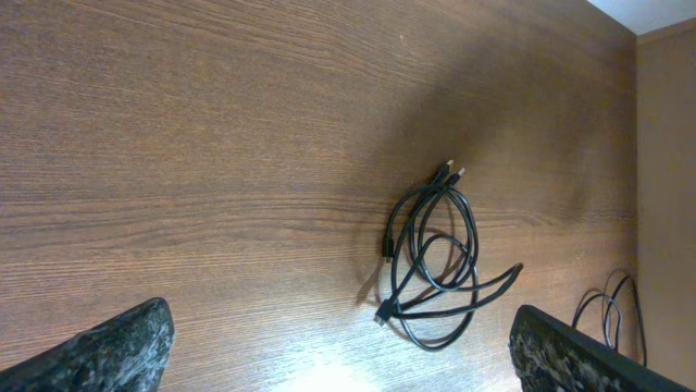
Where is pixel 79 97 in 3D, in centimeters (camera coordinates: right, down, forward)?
(-19.0, -7.0, 24.7)

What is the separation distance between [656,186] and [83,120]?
1.01 metres

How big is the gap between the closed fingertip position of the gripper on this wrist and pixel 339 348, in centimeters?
29.2

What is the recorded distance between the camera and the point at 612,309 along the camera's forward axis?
71.3 centimetres

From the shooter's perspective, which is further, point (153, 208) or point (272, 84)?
point (272, 84)

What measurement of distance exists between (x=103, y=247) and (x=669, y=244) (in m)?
1.00

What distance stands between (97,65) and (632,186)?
96.6cm

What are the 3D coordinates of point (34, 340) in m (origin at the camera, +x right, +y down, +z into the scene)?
(-0.209, 0.096, 0.233)

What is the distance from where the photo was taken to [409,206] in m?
0.41

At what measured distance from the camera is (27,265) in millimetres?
231

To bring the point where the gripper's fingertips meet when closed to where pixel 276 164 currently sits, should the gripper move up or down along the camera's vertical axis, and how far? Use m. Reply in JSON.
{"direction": "up", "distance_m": 0.063}

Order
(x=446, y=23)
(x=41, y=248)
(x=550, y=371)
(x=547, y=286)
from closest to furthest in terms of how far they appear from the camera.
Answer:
(x=550, y=371)
(x=41, y=248)
(x=446, y=23)
(x=547, y=286)

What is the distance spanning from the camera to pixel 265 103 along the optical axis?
0.32 metres

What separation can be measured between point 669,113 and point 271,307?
0.92 m

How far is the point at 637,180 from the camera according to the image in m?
0.79

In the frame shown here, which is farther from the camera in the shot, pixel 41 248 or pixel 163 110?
pixel 163 110

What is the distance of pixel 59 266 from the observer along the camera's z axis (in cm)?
24.0

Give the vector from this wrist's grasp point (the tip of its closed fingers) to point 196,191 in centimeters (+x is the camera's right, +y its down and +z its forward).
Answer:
(-12.4, -3.8, 19.3)

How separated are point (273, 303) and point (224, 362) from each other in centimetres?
6.2

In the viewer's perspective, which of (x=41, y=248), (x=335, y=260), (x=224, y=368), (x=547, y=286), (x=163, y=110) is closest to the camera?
(x=41, y=248)

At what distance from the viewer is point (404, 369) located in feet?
1.34

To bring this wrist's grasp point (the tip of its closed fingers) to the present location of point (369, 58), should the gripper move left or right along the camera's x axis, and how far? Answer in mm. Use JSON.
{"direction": "right", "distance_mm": 23}

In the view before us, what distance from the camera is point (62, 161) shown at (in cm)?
24.1

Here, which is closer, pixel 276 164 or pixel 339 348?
pixel 276 164

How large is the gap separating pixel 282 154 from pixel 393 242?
0.16 meters

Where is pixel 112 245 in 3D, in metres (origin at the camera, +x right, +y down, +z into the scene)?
(-0.173, 0.036, 0.256)

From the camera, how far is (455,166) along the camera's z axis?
0.46 m
